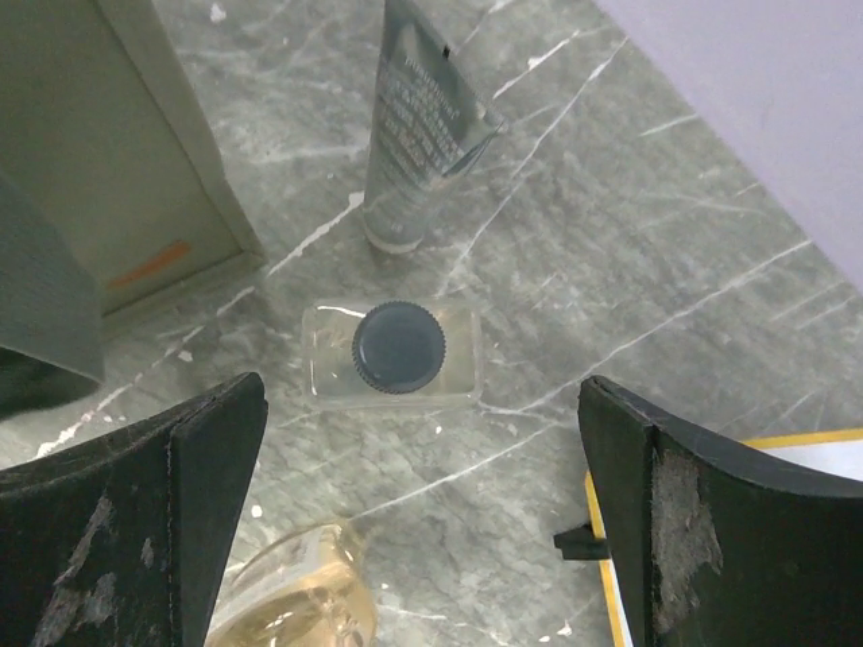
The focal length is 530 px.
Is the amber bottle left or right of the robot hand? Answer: left
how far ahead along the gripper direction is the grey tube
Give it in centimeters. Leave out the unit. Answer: 14.5
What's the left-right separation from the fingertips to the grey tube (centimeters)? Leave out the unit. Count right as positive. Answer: -0.9
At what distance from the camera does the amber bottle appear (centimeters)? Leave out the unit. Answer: 20.5
